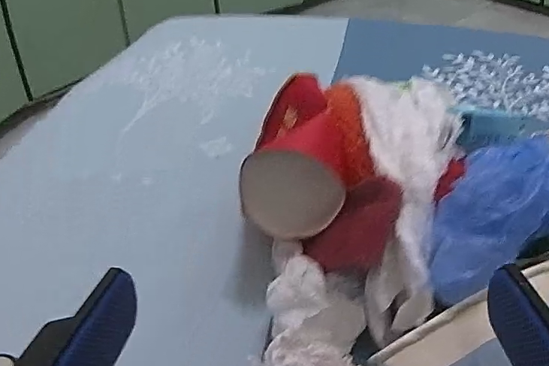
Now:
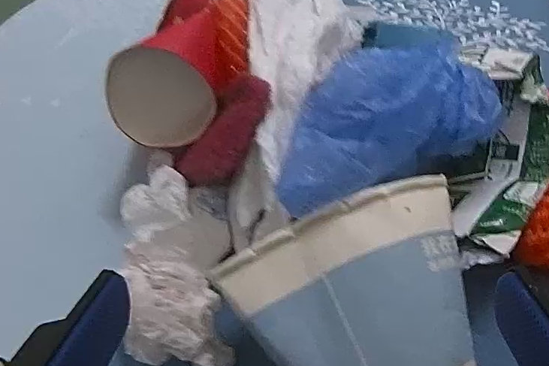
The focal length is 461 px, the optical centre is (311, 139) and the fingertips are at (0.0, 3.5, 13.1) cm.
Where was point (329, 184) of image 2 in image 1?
[478, 276]
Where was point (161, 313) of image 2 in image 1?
out of view
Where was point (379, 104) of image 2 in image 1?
[510, 205]
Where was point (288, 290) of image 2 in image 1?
[446, 364]
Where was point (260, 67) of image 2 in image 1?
[386, 165]
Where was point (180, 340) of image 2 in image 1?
out of view
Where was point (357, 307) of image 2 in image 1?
out of view
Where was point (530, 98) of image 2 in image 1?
out of view
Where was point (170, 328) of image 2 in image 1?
out of view
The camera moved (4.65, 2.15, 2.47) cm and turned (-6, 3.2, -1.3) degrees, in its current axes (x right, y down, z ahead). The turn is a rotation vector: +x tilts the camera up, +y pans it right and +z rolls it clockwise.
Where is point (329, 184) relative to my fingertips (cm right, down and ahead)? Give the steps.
Match in image 1: (478, 276)
Lens distortion: too large to triangulate
Estimated depth ≈ 14.2 cm
Right of the camera = (x − centre x) × depth ÷ focal length = (329 − 311) × 14.2 ÷ 461 = 0.6 cm
Down from the camera = (y − centre y) × depth ÷ focal length = (184 − 139) × 14.2 ÷ 461 = 1.4 cm
Offset = (right, down, depth) − fingertips = (0.6, 1.4, 14.2) − (0.0, 3.5, 13.1) = (0.6, -2.1, 1.1) cm
Between the fingers? no
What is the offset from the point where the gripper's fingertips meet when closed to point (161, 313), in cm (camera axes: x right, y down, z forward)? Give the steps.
Match in image 1: out of view, so can't triangulate
Estimated depth ≈ 14.6 cm
Right of the camera ≈ -5.2 cm
Down from the camera ≈ 6.0 cm
Offset = (right, down, depth) − fingertips = (-5.2, 6.0, 14.6) − (0.0, 3.5, 13.1) = (-5.2, 2.5, 1.5) cm
Between the fingers? no
